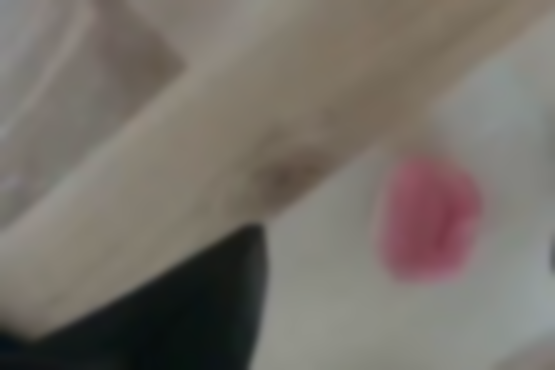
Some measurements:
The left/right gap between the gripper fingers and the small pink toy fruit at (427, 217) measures 0.007 m right.
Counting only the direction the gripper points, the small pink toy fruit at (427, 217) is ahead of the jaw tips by 0.026 m.
